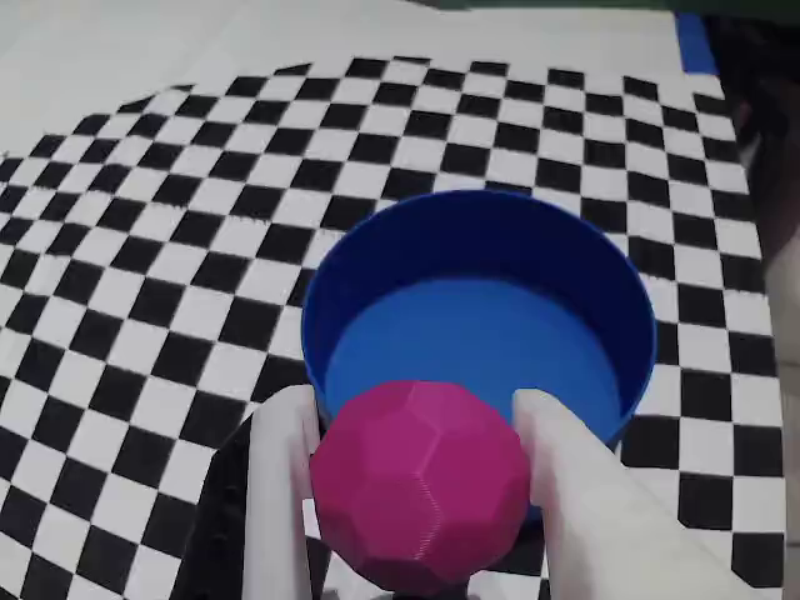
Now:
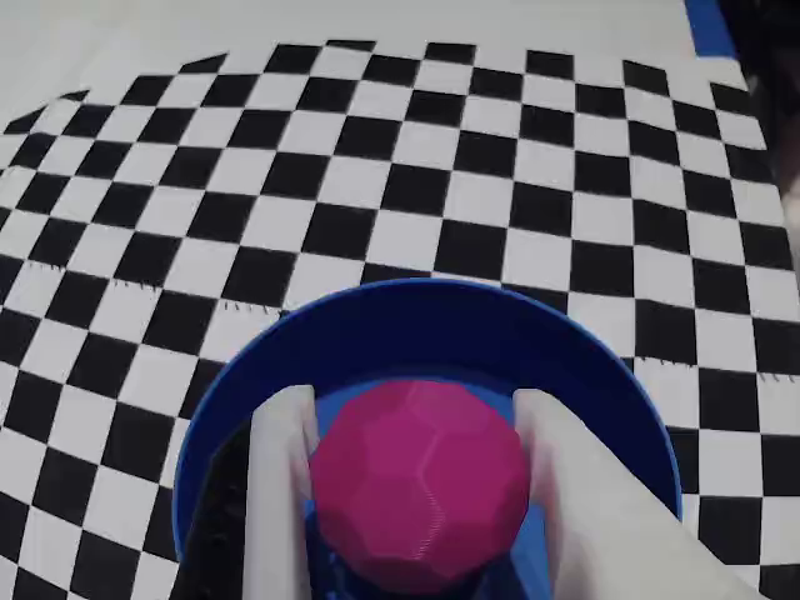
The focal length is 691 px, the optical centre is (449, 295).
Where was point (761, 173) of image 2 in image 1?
[731, 157]
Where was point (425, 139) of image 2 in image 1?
[471, 127]
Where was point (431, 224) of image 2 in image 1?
[477, 183]
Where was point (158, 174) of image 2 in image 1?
[262, 147]
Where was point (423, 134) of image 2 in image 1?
[469, 124]
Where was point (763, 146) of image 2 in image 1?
[733, 138]
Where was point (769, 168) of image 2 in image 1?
[739, 155]
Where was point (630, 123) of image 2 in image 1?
[627, 120]
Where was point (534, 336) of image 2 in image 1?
[551, 236]
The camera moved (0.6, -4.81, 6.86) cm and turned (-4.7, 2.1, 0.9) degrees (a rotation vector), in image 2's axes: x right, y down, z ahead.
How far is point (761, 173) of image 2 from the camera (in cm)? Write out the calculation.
In image 1: (731, 157)
Lens distortion: too large to triangulate
Estimated depth ≈ 23.9 cm
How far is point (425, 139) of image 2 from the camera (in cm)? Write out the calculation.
In image 1: (471, 127)
Lens distortion: small
Without the rotation = (471, 127) rotated by (4.7, -2.1, -0.9) degrees = (443, 66)
Disparity in y = 66 - 139 = -73 px
Pixels from centre = 66 - 295 = -229 px
Depth = (focal length * move down - pixels from centre * move ahead) / disparity = (691 * (-4.81) - (-229) * 6.86) / (-73) = (-3323.71 - (-1570.94)) / (-73) = -1752.77 / (-73) = 24.0 cm
